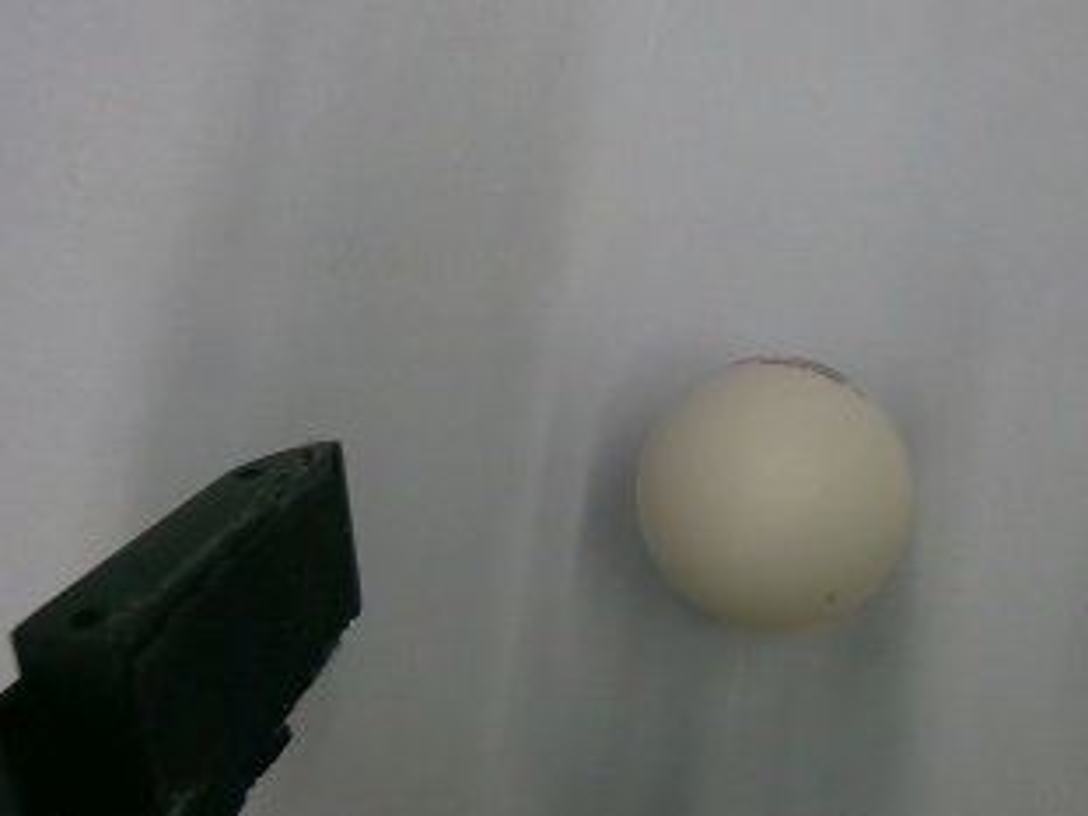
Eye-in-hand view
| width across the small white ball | 37 mm |
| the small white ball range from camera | 95 mm |
